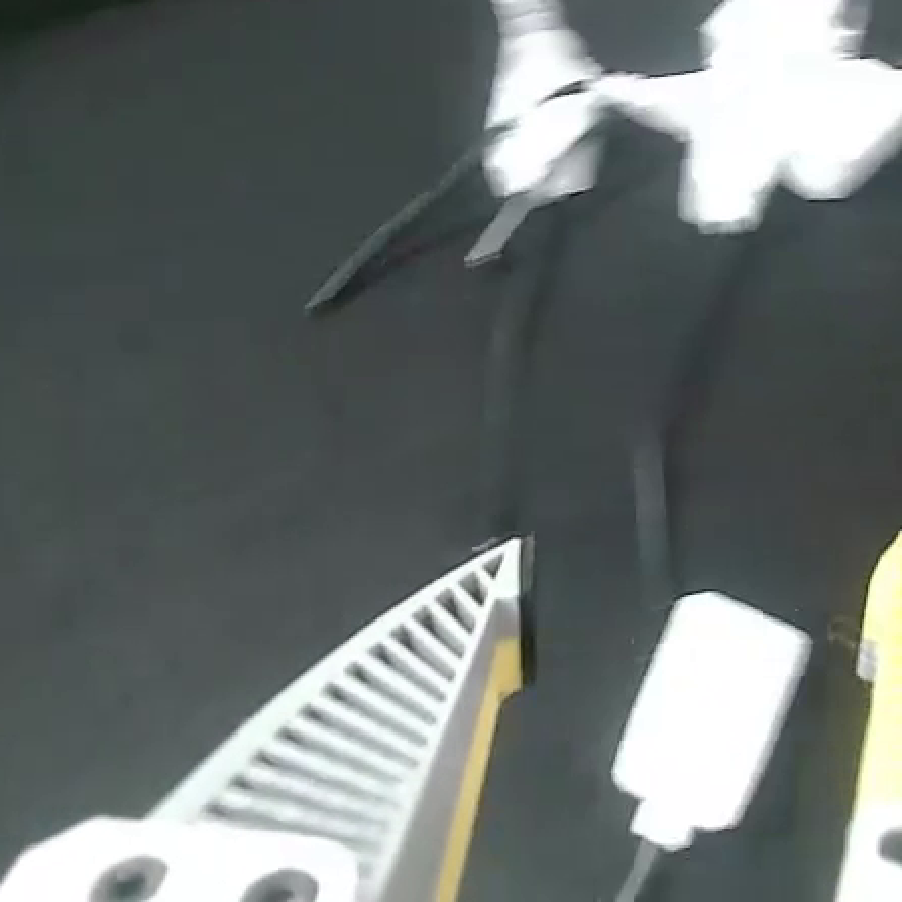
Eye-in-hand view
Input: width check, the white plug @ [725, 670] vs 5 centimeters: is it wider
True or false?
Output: False.
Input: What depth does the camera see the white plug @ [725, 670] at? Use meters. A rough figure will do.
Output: Around 0.23 meters.
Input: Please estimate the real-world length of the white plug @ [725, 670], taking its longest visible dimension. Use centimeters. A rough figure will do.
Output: I'd guess 6 centimeters.
